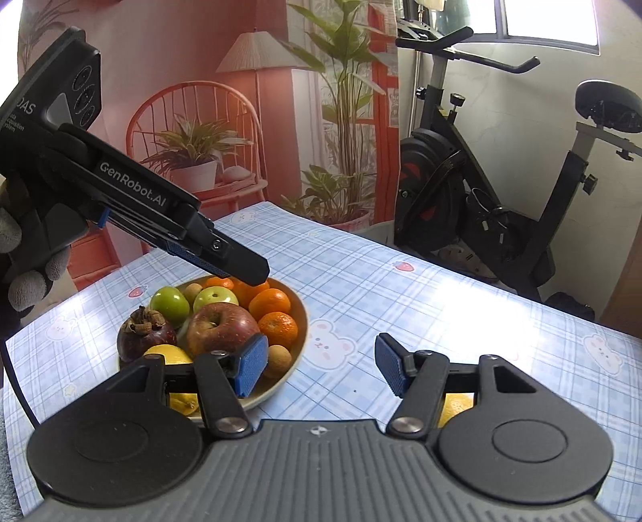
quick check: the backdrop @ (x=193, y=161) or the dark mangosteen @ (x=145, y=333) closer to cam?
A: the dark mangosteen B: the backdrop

A

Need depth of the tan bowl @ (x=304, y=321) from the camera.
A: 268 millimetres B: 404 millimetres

A

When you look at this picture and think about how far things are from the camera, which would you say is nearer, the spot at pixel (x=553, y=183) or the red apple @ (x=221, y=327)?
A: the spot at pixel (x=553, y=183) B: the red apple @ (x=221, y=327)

B

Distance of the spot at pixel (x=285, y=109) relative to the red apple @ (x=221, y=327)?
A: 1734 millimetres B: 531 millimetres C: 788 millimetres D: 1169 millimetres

C

